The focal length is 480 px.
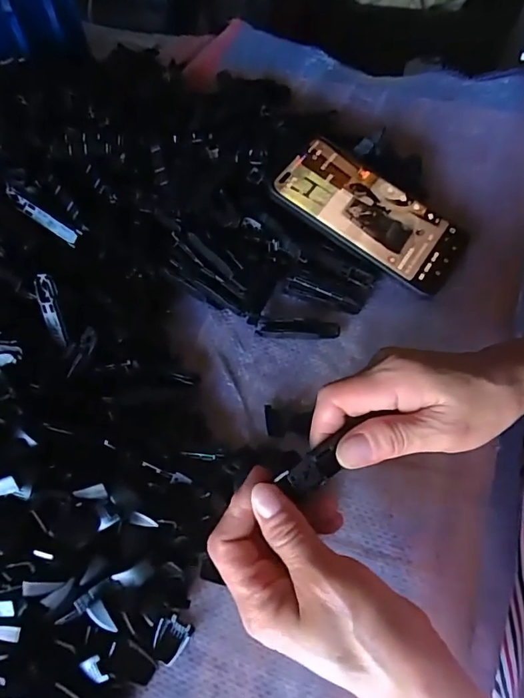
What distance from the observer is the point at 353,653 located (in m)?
0.20

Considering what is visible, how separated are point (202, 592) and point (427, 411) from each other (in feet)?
0.57

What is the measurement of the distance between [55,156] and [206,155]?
0.12m

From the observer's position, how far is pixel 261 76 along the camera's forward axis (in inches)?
21.60

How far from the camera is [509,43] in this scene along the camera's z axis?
1.10m

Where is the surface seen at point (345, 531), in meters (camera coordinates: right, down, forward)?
(0.053, 0.117, 0.305)

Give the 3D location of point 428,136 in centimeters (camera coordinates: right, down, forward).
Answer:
(17.0, -21.8, 48.7)

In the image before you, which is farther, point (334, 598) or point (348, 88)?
point (348, 88)

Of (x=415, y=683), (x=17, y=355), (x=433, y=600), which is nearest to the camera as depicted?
(x=415, y=683)

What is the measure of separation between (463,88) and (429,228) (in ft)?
0.79

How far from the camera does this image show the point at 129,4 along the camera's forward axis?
0.70 m

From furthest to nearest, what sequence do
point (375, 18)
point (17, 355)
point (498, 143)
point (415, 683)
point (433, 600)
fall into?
point (375, 18)
point (498, 143)
point (17, 355)
point (433, 600)
point (415, 683)

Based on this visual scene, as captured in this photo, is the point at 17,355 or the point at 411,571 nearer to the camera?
the point at 411,571

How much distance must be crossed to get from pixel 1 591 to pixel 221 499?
13.1 cm

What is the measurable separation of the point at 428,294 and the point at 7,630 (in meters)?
0.36

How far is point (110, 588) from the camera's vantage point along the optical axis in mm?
280

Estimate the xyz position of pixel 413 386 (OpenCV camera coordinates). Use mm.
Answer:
(76, 19, 241)

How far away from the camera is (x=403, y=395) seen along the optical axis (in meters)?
0.24

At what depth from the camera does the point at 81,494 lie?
0.28m

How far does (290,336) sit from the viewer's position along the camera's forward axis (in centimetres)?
37.6

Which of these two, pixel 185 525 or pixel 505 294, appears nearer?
pixel 185 525

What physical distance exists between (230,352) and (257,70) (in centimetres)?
37.3

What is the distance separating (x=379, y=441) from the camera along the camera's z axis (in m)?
0.24
